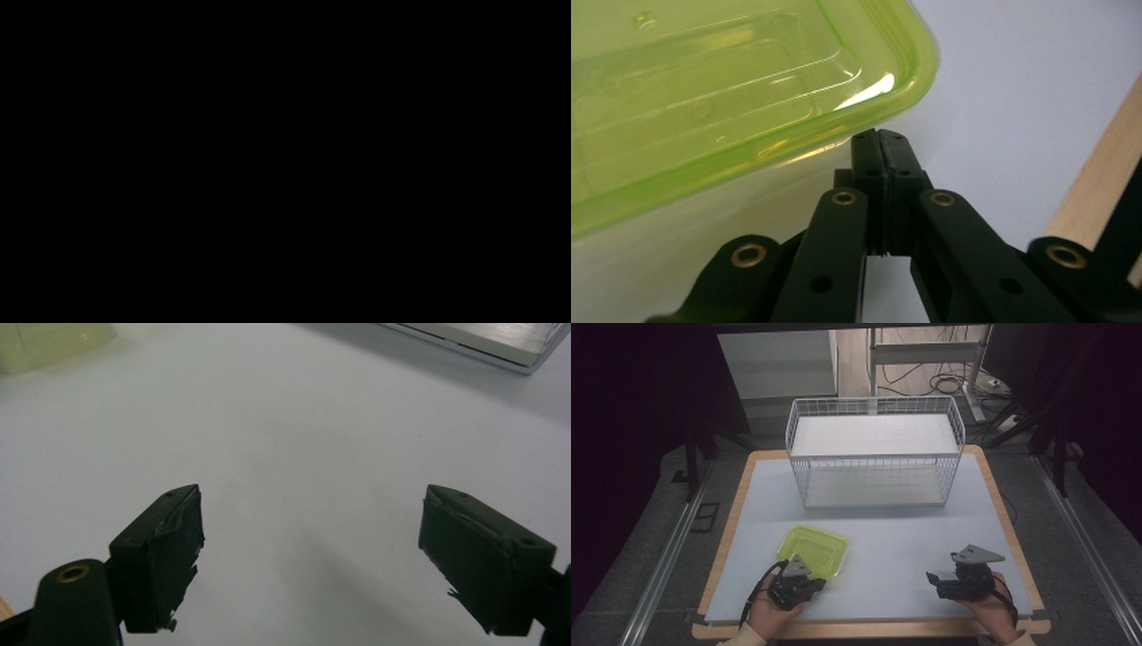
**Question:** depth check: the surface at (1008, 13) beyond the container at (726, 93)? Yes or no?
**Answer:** Yes

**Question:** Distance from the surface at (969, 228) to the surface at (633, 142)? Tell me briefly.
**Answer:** About 11.9 centimeters, straight-line.

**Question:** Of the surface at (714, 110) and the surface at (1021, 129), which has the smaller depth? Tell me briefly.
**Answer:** The surface at (714, 110), it seems.

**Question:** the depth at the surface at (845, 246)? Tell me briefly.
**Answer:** The surface at (845, 246) sits about 5.9 centimeters away.

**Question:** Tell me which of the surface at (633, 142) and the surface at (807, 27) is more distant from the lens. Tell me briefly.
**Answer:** the surface at (807, 27)

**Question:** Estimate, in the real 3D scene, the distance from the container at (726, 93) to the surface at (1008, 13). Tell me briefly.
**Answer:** 17.1 centimeters or so.

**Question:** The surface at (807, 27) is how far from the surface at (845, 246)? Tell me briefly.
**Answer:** Approximately 12.6 centimeters.

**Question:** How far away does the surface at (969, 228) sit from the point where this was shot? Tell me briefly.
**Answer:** The camera is 6.4 centimeters from the surface at (969, 228).

